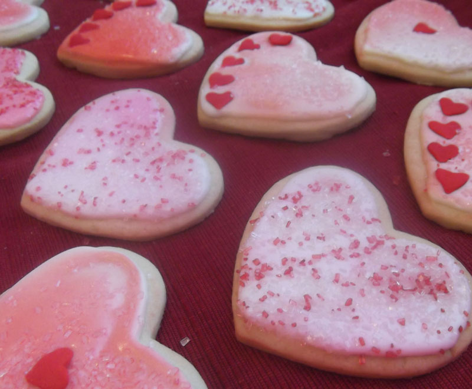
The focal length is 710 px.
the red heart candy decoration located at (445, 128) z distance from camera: 0.250 m
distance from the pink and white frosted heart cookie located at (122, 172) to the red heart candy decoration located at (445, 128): 0.114 m
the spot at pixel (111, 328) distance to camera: 0.213 m
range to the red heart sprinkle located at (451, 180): 0.236 m
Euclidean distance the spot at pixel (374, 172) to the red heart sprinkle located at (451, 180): 0.030 m
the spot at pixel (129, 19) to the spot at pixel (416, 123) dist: 0.136 m
